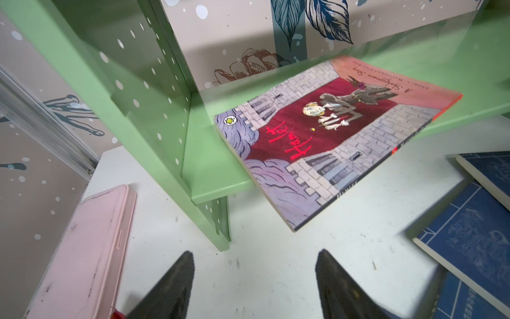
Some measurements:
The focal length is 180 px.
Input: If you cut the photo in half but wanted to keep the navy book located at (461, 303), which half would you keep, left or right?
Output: Right
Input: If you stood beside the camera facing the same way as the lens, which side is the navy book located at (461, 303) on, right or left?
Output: Right
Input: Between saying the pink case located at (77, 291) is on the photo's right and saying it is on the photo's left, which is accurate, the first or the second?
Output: The second
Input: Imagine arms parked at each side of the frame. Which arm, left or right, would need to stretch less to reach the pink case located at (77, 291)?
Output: Left
